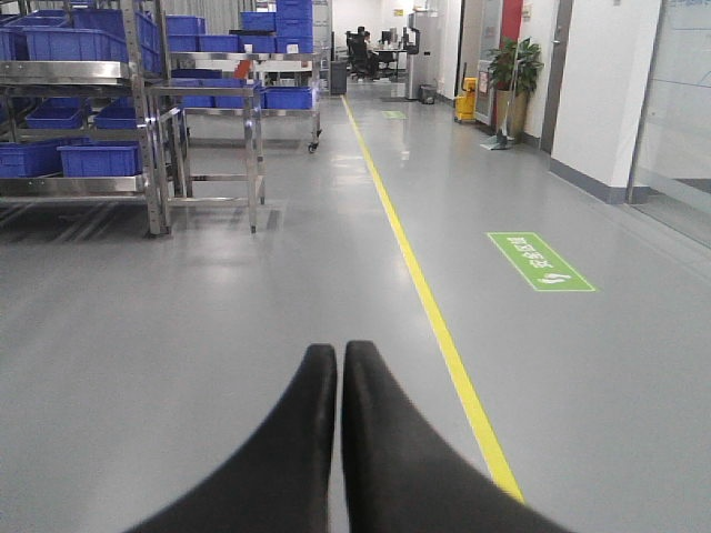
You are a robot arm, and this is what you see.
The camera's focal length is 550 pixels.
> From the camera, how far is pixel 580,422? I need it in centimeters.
153.7
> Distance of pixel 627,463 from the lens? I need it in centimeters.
138.9
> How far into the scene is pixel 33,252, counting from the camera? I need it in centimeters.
268.6
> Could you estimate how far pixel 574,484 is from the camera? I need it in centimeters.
132.1
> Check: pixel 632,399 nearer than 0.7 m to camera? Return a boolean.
False
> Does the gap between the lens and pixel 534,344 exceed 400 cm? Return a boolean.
False
